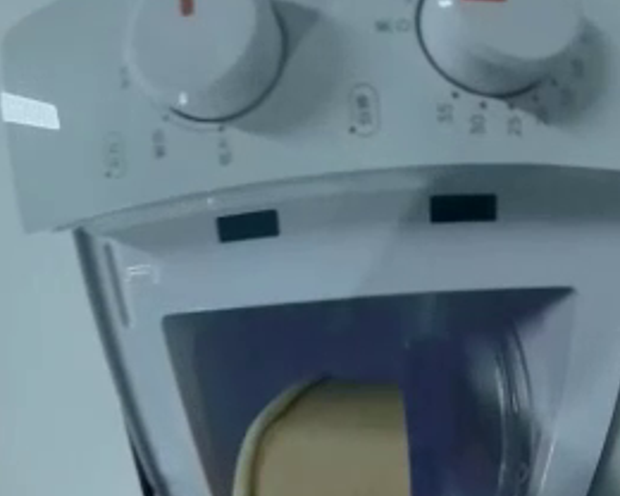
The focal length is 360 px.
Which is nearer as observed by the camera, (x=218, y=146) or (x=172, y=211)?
(x=218, y=146)

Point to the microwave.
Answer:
(361, 118)

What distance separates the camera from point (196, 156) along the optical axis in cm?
11.6

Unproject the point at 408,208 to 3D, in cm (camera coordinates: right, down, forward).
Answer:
(3.8, -1.6, 14.0)

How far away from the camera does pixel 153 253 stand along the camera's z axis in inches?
5.91

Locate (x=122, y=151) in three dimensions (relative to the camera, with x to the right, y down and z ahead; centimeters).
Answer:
(-6.1, -3.4, 11.7)

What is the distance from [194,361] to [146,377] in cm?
2.5

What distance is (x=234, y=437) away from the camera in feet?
0.578

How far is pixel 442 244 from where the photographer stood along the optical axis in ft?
0.465

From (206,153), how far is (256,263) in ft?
0.162

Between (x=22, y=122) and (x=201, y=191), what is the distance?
7.8 cm

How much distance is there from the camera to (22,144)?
0.129 meters

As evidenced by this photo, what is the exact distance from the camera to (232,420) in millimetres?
177

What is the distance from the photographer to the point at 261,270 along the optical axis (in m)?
0.148

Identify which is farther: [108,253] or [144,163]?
[108,253]

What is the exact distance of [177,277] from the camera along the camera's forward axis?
15.1 centimetres

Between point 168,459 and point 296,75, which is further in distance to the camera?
point 168,459

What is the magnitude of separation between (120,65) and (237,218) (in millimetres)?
68
